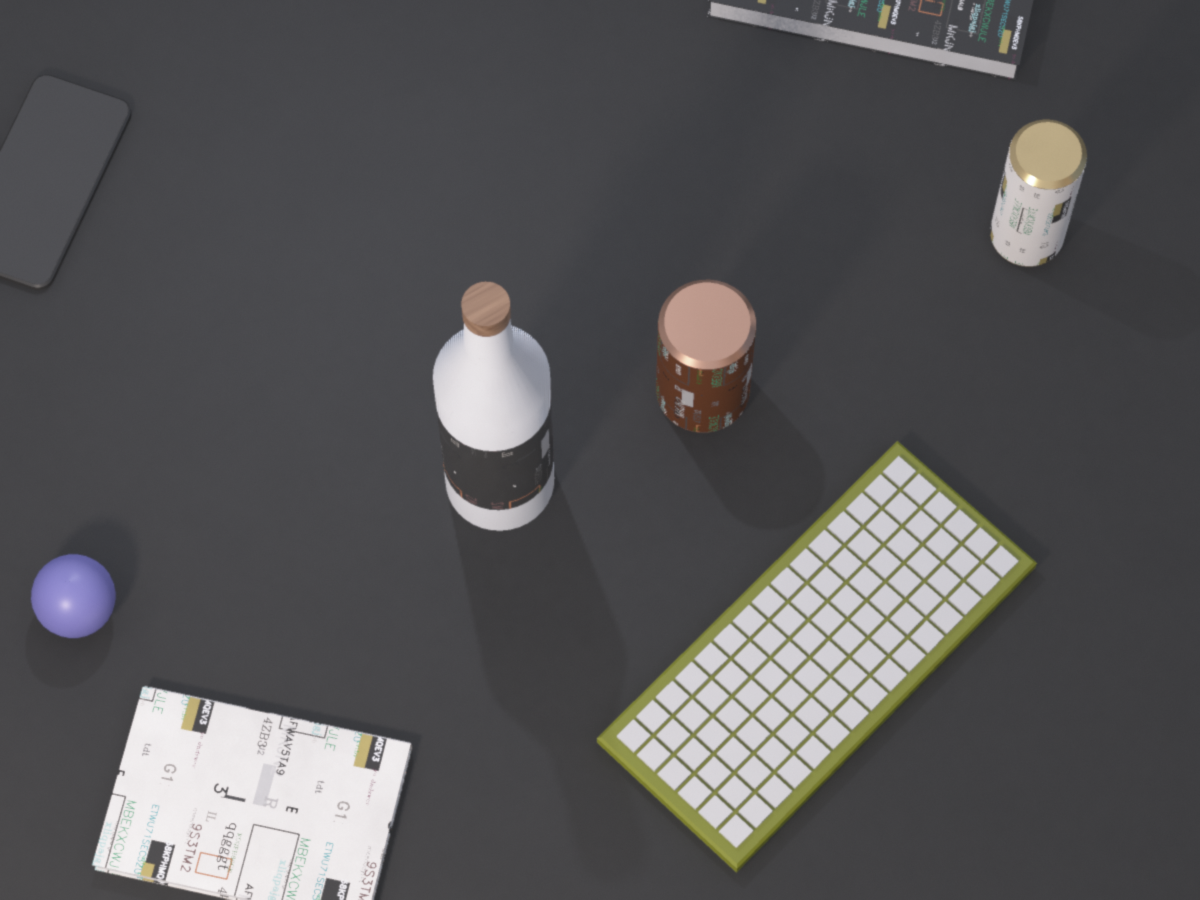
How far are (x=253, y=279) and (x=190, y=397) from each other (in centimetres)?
10.0

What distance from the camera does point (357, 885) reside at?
2284 mm

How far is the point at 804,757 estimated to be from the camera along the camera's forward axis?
2.312 m

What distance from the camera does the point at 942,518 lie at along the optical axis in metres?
2.375

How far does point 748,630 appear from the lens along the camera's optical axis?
234.5 cm

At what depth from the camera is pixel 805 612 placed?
92.50 inches

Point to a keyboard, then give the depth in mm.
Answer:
(816, 655), 2338 mm

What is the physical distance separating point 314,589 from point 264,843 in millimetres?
186

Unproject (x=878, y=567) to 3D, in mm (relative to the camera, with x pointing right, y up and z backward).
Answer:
(191, -81, -2362)

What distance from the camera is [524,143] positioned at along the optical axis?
98.45 inches

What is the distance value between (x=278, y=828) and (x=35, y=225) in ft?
1.595

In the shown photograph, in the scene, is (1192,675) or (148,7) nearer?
(1192,675)

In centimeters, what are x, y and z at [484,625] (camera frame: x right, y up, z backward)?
(-7.9, -12.1, -236.5)

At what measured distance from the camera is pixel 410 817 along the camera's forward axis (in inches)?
91.12

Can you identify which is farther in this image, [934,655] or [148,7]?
[148,7]

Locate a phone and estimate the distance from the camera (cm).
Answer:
(53, 174), 248.3 cm

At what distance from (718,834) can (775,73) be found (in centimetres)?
58.1

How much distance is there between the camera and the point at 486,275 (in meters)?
2.462
